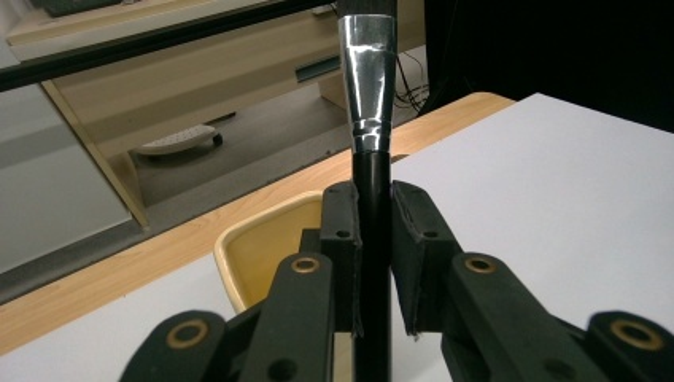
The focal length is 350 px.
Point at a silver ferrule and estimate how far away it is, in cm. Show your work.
Position in the image: (367, 38)
Edge pixels: (345, 85), (393, 81)
Size in pixels = sqrt((393 - 345)^2 + (85 - 81)^2) = 48 px
True size ≈ 1.3 cm
Distance from the camera = focal length * true size / size in pixels = 350 * 1.3 / 48 = 9.5 cm
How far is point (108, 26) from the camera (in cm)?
101.3
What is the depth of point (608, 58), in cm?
97.8
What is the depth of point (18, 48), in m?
0.961
